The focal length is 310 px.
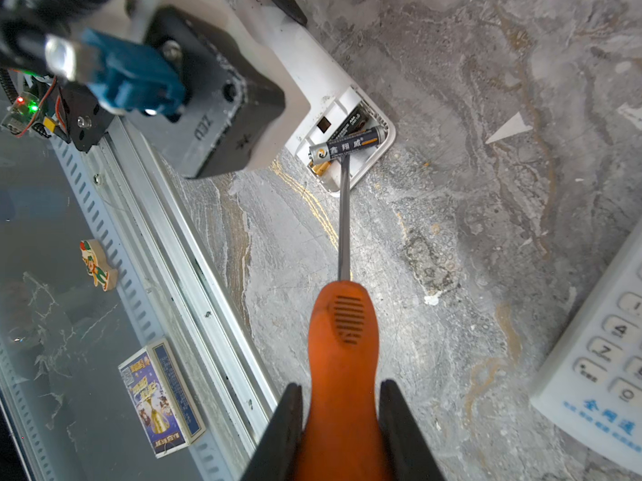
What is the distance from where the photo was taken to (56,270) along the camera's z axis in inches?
15.09

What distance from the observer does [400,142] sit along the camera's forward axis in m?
0.169

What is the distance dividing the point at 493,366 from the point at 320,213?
0.430 ft

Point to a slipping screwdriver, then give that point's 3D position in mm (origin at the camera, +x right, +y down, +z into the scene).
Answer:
[343, 335], at (7, 25, 88)

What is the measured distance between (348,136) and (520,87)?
0.291 ft

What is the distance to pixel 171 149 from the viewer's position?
8.4cm

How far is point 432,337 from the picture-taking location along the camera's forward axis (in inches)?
7.07

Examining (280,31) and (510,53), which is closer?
(510,53)

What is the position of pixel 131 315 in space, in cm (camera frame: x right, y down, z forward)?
(-19.0, 7.1, 32.3)

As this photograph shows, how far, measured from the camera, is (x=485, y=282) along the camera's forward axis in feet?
0.526

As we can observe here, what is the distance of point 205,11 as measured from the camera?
0.081 meters

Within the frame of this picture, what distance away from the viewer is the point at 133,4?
0.243 feet

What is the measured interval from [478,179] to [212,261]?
0.678 feet

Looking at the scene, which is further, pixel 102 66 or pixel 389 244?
pixel 389 244

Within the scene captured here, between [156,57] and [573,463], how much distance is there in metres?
0.240

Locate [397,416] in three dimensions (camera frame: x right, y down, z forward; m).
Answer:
(0.019, 0.041, 0.076)

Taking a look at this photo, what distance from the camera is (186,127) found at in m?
0.080

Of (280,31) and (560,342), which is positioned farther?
(280,31)
